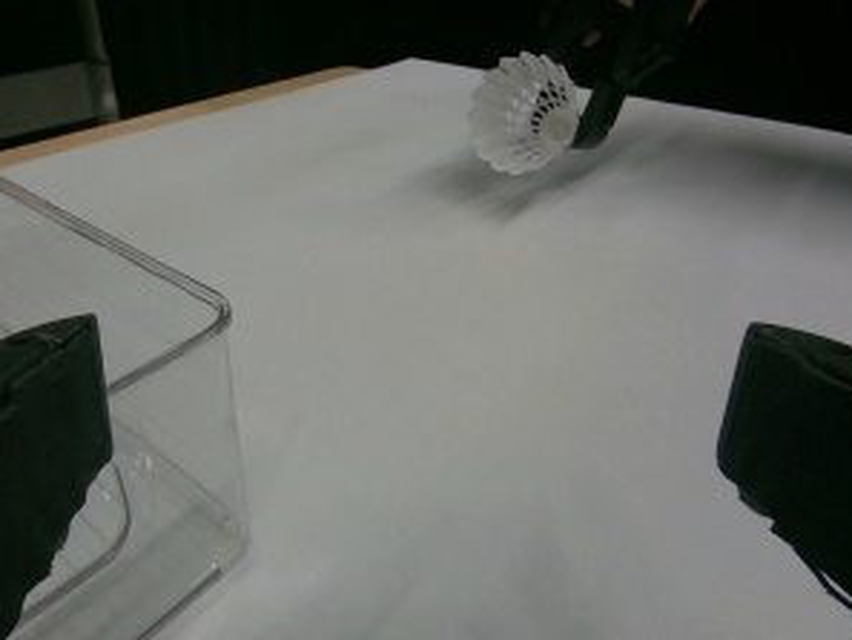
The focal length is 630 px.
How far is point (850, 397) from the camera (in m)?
0.068
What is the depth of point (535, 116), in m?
0.373
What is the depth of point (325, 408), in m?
0.223
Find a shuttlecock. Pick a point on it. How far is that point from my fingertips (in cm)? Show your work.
Where the fingertips would meet: pixel (408, 360), depth ≈ 11.4 cm
Shuttlecock: pixel (523, 113), depth ≈ 37.1 cm
Forward = object depth − fingertip depth = 37.1 − 11.4 = 25.7 cm
Right of the fingertips ≈ 9.0 cm
Down from the fingertips ≈ -13.0 cm
Distance = √(forward² + right² + down²) = √(25.7² + 9.0² + (-13.0)²) = 30.2 cm
